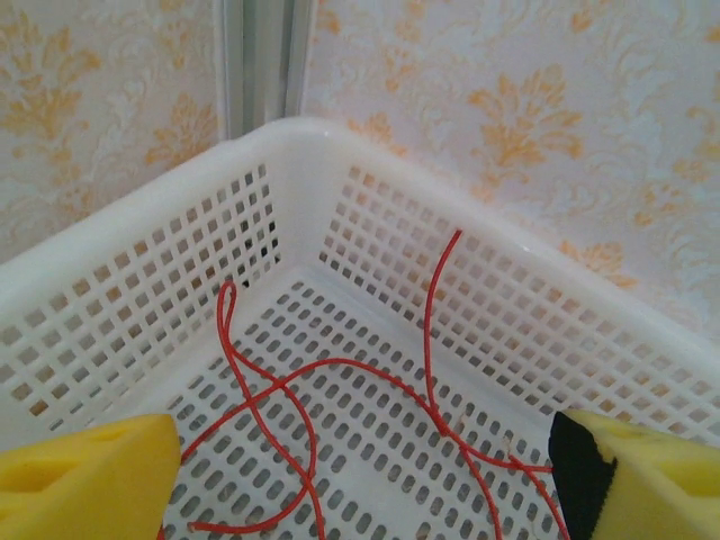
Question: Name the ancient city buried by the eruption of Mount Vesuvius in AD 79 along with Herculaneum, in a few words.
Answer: Pompeii

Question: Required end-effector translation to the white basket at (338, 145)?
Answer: left 14 millimetres, up 24 millimetres and forward 205 millimetres

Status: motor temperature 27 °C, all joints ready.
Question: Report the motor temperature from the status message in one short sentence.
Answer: The motor temperature is 27 °C.

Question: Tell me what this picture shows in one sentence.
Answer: Thin red cords lie in a white perforated plastic basket set against patterned wallpaper, with yellow gripper fingers at the lower edges.

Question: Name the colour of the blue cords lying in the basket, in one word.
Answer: Red

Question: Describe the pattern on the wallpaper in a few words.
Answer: Orange floral motifs with pale scrolls

